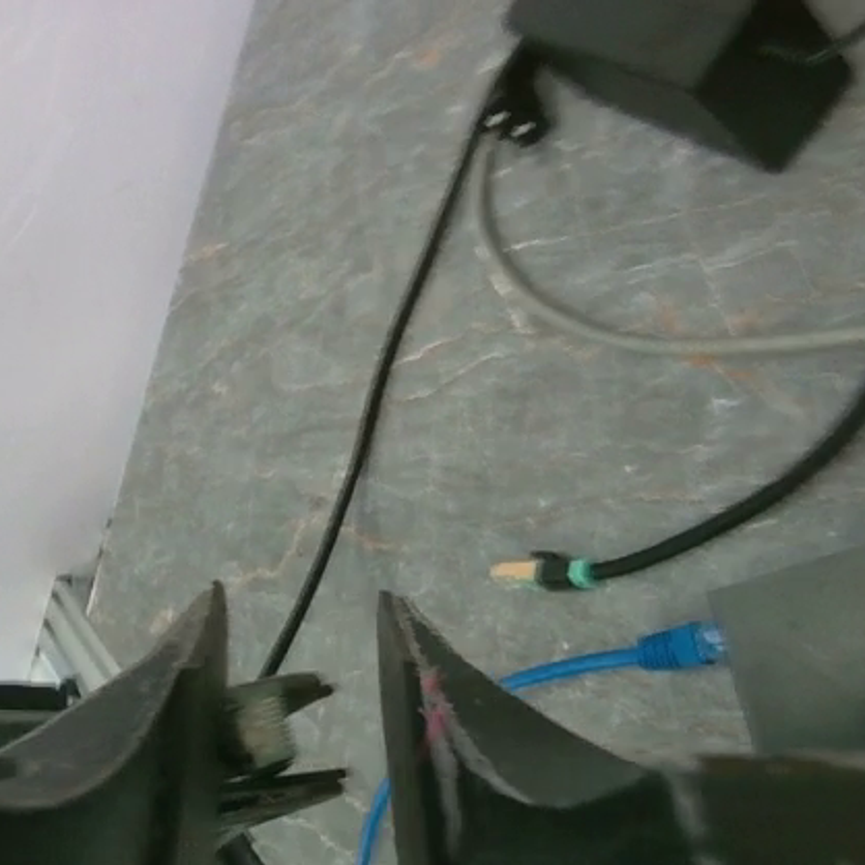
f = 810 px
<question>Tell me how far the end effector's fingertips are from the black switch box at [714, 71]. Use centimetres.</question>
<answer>about 20.3 cm</answer>
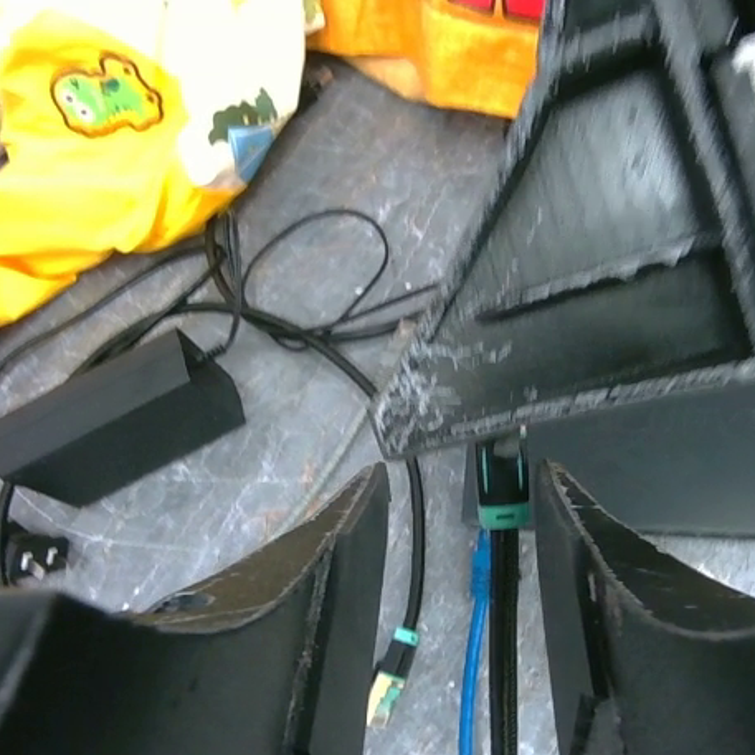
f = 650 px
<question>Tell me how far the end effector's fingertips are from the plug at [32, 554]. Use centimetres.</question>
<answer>about 29.7 cm</answer>
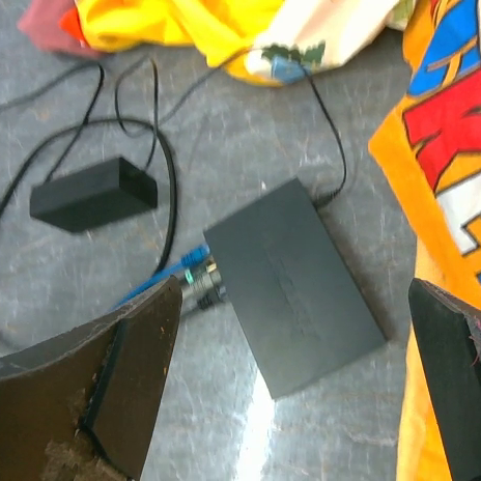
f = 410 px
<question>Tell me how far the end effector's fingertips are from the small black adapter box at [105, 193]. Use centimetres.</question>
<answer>about 28.9 cm</answer>
